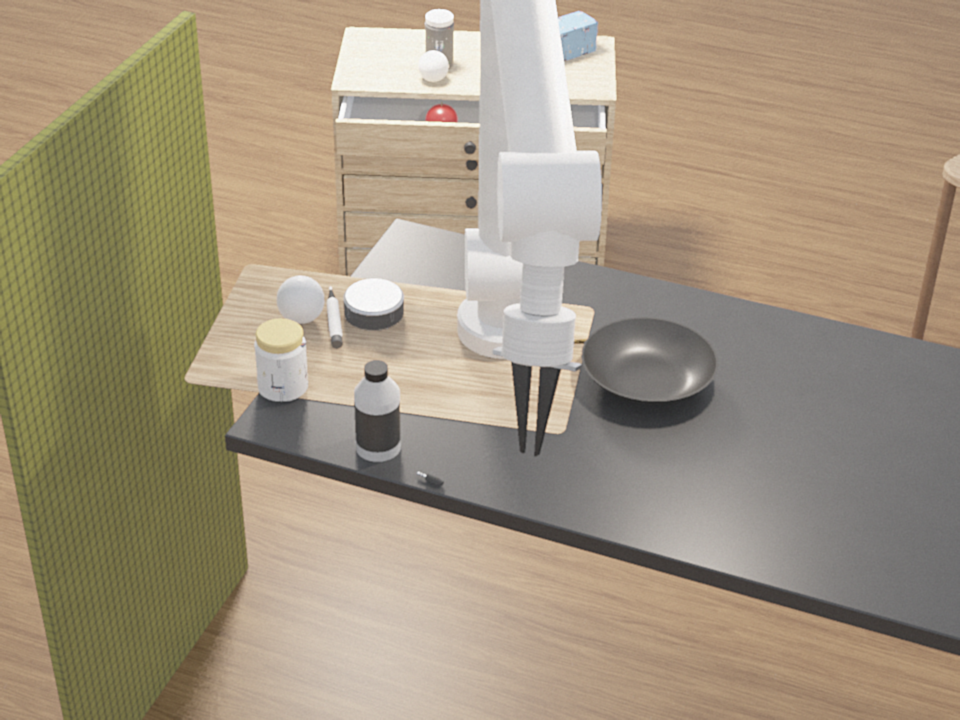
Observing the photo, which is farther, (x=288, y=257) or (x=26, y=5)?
(x=26, y=5)

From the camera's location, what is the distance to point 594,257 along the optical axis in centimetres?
406.7

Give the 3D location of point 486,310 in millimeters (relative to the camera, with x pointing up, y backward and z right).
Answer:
(68, -2314, 9)

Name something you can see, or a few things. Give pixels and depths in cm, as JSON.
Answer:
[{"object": "ball", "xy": [300, 299], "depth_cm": 233.6}, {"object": "can", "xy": [373, 305], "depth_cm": 235.9}]

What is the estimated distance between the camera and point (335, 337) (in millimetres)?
2331

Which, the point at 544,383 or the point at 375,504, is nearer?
the point at 544,383

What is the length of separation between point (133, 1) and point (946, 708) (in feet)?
10.877

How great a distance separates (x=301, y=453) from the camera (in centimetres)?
216.5

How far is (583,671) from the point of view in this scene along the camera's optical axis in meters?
3.051

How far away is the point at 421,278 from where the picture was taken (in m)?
2.475

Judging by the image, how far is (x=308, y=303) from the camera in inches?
92.12

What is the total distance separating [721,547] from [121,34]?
342.6cm

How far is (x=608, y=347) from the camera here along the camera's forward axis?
2325 millimetres

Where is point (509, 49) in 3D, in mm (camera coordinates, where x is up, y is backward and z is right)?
(352, -1923, 33)

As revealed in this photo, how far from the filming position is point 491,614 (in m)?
3.158

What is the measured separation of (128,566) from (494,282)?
89.0 cm

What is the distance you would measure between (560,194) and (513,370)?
22.4 centimetres

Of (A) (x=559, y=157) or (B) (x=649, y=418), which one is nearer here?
(A) (x=559, y=157)
